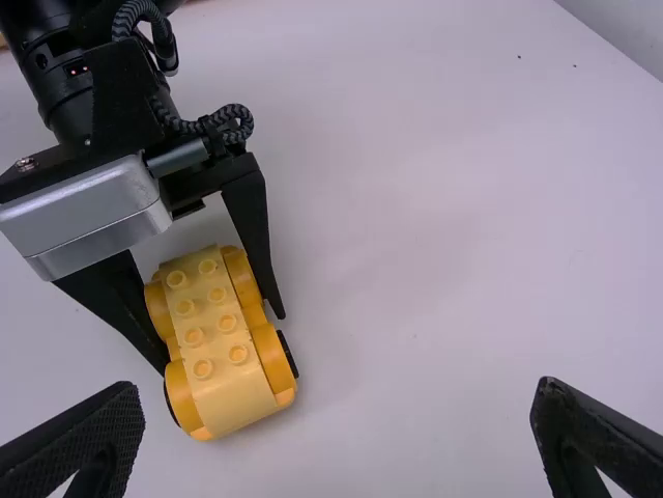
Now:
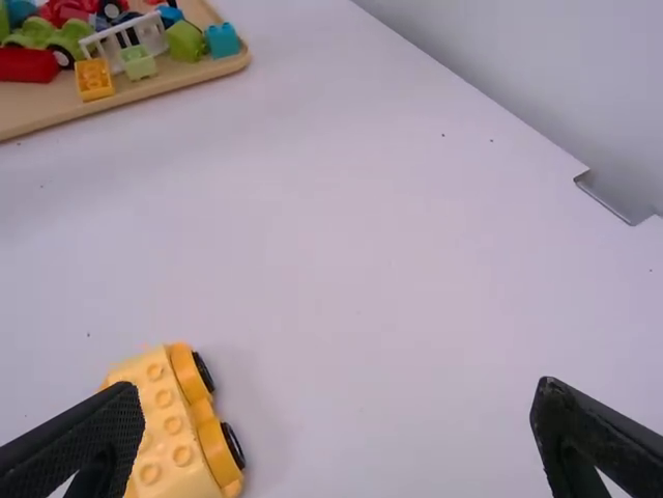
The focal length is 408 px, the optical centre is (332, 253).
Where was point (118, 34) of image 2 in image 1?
out of view
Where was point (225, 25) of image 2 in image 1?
out of view
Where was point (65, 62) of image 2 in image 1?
out of view
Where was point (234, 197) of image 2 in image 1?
[291, 105]
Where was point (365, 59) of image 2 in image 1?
out of view
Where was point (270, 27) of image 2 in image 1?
out of view
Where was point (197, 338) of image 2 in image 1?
hidden
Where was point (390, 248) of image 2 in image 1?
[460, 171]
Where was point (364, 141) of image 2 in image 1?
[435, 55]
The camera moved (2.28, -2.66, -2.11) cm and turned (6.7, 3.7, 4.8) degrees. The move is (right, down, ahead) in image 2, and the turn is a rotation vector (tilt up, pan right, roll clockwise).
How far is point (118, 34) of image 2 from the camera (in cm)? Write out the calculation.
Match in image 1: out of view, so can't triangulate
Depth by eye ≈ 45.2 cm
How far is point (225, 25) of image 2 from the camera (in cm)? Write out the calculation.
Match in image 1: out of view, so can't triangulate
Depth by eye ≈ 46.5 cm
